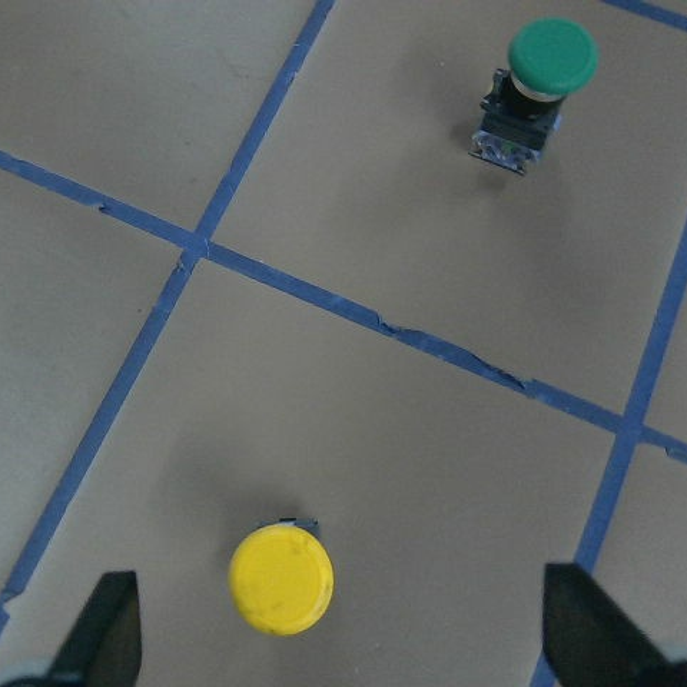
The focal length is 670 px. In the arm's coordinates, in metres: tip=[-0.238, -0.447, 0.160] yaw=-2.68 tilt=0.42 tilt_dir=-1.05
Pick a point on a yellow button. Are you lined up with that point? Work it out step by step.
Yellow button: pixel (279, 578)
Where the gripper would land: (329, 574)
Error right in the image ≈ -0.017 m
Error up in the image ≈ -0.001 m
Image right, in the arm's axes = (cos(yaw), sin(yaw)) = (cos(-2.68), sin(-2.68)) = (-0.895, -0.445)
Image up, in the arm's axes = (-sin(yaw), cos(yaw)) = (0.445, -0.895)
Move = error right × image right + error up × image up = -0.017 × (-0.895, -0.445) + (-0.001) × (0.445, -0.895) = (0.015, 0.008) m
New position = tip + move = (-0.238, -0.447) + (0.015, 0.008) = (-0.223, -0.439) m
Length of the move = √(0.015² + 0.008²) = 0.017 m
Lined up (within 0.02 m)? 0.017 < 0.02, so yes
